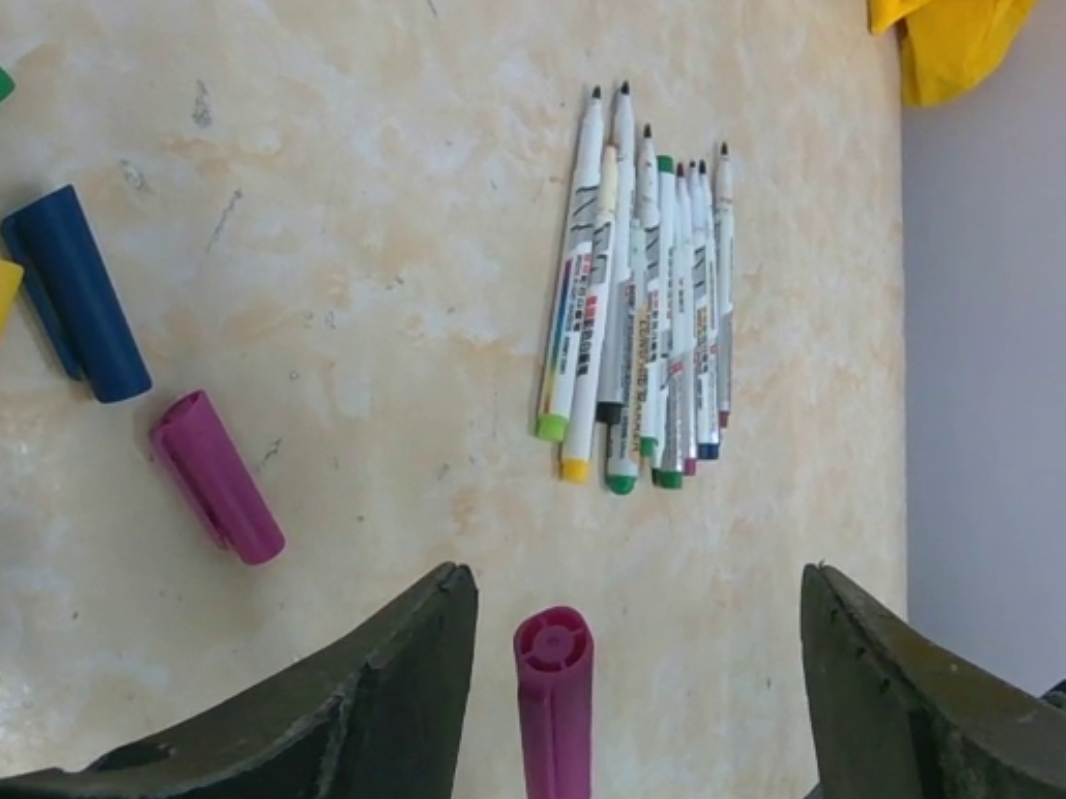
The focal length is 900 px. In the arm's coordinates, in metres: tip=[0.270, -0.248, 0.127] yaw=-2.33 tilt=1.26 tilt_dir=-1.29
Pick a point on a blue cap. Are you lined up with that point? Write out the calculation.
Blue cap: at (44, 230)
Spot straight below the gripper: (225, 573)
Offset right in the image ≈ -0.049 m
Offset up in the image ≈ 0.066 m
Image right, in the arm's axes = (cos(yaw), sin(yaw)) = (cos(-2.33), sin(-2.33)) = (-0.688, -0.725)
Image up, in the arm's axes = (-sin(yaw), cos(yaw)) = (0.725, -0.688)
Move = offset right * image right + offset up * image up = -0.049 * (-0.688, -0.725) + 0.066 * (0.725, -0.688) = (0.082, -0.010) m
Goal = tip + move = (0.270, -0.248) + (0.082, -0.010) = (0.352, -0.258) m
Length of the move = sqrt(0.082^2 + (-0.010)^2) = 0.083 m
Lined up (within 0.02 m)? 0.083 >= 0.02, so no
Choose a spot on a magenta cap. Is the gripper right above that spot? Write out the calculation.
Magenta cap: at (191, 439)
Spot straight below the gripper: (225, 573)
Offset right in the image ≈ -0.016 m
Offset up in the image ≈ 0.030 m
Image right, in the arm's axes = (cos(yaw), sin(yaw)) = (cos(-2.33), sin(-2.33)) = (-0.688, -0.725)
Image up, in the arm's axes = (-sin(yaw), cos(yaw)) = (0.725, -0.688)
Move = offset right * image right + offset up * image up = -0.016 * (-0.688, -0.725) + 0.030 * (0.725, -0.688) = (0.033, -0.009) m
Goal = tip + move = (0.270, -0.248) + (0.033, -0.009) = (0.303, -0.257) m
Length of the move = sqrt(0.033^2 + (-0.009)^2) = 0.034 m
Lined up (within 0.02 m)? 0.034 >= 0.02, so no
